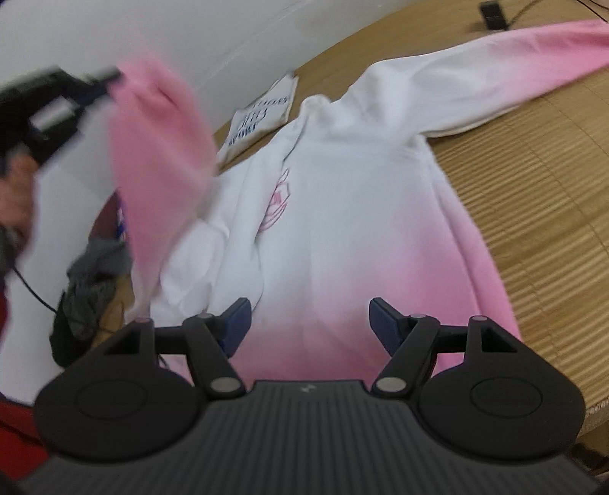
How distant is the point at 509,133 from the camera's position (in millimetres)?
186

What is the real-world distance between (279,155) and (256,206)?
0.315 feet

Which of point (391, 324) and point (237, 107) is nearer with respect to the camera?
point (391, 324)

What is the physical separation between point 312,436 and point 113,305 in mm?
860

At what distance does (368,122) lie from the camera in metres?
0.306

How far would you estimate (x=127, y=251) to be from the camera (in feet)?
2.448

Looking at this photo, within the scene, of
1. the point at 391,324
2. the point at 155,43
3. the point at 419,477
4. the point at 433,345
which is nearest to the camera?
the point at 419,477

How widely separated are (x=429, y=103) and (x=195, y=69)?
2.222 feet

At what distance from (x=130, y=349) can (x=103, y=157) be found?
1044mm

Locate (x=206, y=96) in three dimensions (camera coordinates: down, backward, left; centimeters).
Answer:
(-48.7, -67.7, 30.3)

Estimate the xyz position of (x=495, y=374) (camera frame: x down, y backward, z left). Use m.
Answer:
(0.028, -0.057, -0.047)

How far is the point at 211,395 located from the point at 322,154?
0.326 metres

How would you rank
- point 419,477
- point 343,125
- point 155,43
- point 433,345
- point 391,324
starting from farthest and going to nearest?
point 155,43 > point 343,125 > point 391,324 > point 433,345 > point 419,477

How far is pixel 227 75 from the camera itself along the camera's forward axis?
0.634 metres

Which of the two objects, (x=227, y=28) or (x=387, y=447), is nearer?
(x=387, y=447)

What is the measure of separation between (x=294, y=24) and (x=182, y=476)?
32.64 inches

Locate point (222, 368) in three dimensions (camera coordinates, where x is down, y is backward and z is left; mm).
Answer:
(27, -68, 23)

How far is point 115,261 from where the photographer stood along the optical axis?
2.394ft

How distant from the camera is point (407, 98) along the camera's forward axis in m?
0.289

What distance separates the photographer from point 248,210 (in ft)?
1.116

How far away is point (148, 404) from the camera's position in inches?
1.95

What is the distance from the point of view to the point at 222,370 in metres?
0.067

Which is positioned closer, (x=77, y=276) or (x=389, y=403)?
(x=389, y=403)
